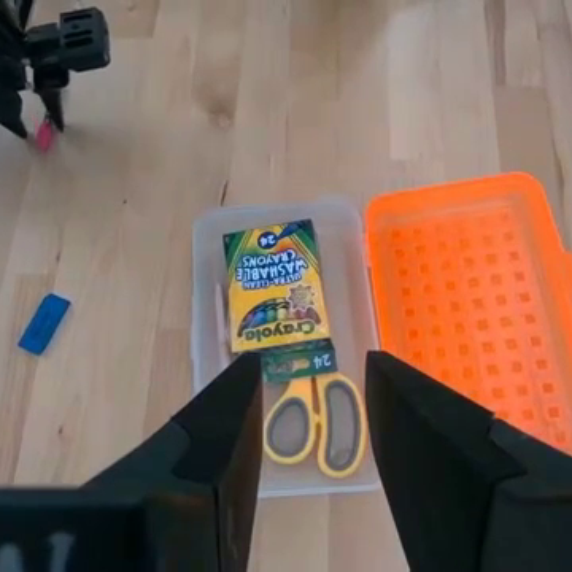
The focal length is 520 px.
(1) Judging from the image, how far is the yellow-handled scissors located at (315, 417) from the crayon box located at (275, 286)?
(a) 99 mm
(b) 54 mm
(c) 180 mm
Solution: a
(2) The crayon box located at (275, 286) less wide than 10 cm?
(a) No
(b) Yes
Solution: b
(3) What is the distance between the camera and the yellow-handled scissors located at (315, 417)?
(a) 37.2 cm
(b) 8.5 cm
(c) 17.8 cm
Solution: a
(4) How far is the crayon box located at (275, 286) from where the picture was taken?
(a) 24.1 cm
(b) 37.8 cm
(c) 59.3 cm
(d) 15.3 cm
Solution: b
